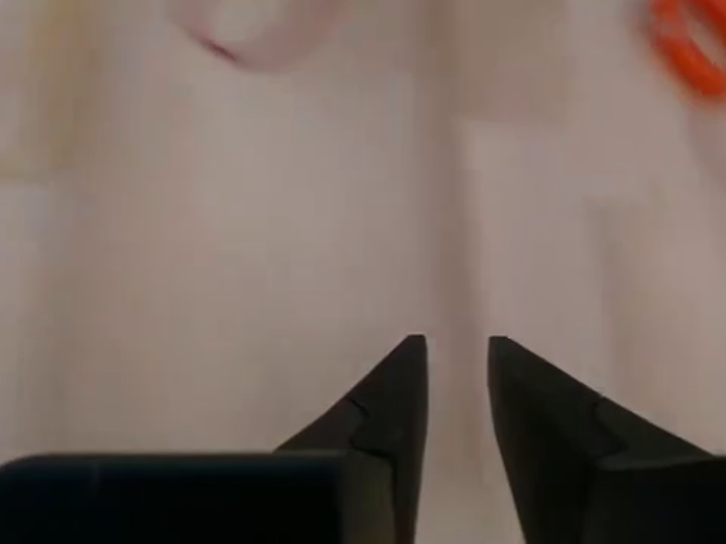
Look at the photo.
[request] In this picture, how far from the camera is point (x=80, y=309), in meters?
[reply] Somewhere near 0.164 m.
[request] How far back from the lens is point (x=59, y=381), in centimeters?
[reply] Maybe 16.0 cm.
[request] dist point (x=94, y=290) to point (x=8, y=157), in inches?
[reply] Roughly 2.2 in in a straight line.
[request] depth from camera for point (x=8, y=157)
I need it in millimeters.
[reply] Maybe 174 mm.
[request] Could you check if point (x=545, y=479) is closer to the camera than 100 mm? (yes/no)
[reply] yes
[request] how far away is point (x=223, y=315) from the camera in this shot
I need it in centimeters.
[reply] 16.4 cm, roughly.
